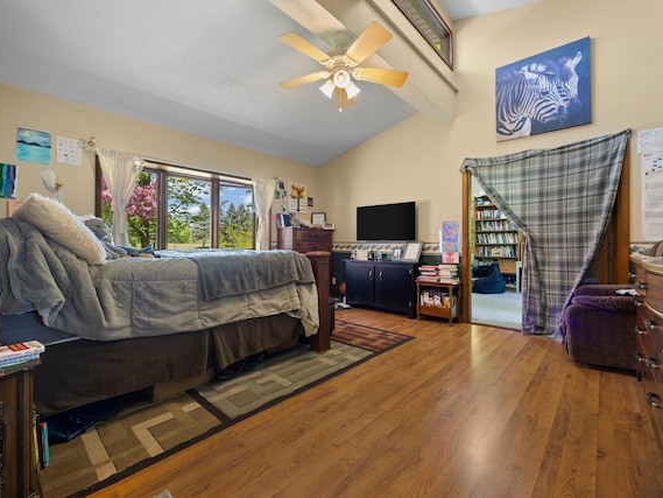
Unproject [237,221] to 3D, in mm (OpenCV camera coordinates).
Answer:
(-1429, -427, 4729)

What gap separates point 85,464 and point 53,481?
110mm

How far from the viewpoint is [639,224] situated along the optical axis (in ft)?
8.88

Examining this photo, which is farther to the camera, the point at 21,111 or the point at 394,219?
the point at 394,219

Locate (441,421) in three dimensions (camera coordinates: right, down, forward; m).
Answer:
(0.61, 0.96, 1.66)

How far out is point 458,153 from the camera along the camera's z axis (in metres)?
3.87

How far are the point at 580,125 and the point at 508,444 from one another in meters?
3.22

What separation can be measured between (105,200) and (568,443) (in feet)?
14.8

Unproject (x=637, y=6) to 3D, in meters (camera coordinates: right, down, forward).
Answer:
(2.85, -2.25, 2.67)

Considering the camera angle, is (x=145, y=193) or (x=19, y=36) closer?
(x=19, y=36)

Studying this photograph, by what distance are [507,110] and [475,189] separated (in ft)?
11.2

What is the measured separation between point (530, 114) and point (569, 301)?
207 centimetres

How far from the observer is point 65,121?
125 inches

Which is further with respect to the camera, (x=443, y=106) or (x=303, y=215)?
(x=303, y=215)

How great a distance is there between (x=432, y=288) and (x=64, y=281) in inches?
142

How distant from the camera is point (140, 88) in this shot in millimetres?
3151

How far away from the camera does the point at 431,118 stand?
13.3ft

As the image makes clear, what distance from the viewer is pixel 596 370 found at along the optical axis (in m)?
2.27

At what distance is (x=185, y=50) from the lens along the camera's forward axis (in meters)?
2.79

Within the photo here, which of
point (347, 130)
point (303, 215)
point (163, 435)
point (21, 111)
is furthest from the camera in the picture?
point (303, 215)

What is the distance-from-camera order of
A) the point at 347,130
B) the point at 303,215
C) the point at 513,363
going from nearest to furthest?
the point at 513,363, the point at 347,130, the point at 303,215

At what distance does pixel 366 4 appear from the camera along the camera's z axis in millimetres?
2430

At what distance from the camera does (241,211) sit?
4.78 metres
